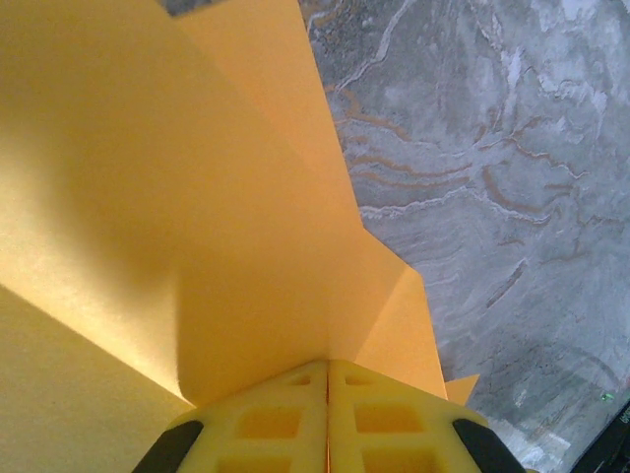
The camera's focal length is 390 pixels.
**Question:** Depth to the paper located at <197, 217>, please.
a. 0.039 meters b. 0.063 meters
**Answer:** b

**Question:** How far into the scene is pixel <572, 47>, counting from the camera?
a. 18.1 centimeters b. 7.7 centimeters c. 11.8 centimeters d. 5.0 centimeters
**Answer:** c

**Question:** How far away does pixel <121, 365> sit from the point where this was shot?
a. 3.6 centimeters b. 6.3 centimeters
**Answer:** b

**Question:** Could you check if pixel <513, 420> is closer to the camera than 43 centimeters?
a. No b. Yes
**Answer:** b

